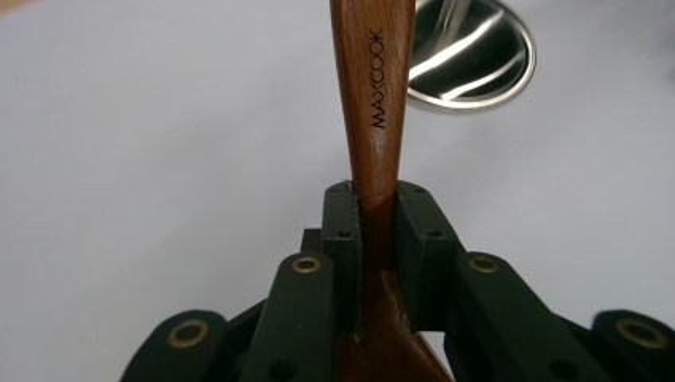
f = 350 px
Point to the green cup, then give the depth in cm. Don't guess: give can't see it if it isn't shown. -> can't see it
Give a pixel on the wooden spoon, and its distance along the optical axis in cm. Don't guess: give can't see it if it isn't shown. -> 374,96, 8.7 cm
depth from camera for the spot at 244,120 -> roughly 24.7 cm
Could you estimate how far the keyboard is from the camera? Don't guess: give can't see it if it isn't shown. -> can't see it
